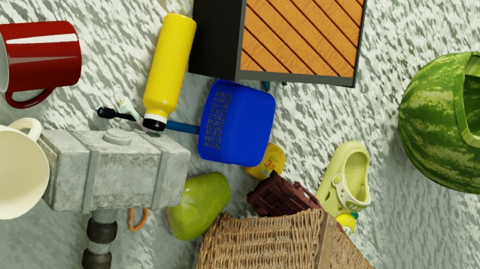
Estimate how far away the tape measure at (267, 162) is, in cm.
96.7
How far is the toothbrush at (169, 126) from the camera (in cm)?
85.8
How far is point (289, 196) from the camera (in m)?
0.950
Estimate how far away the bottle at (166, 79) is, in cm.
81.9
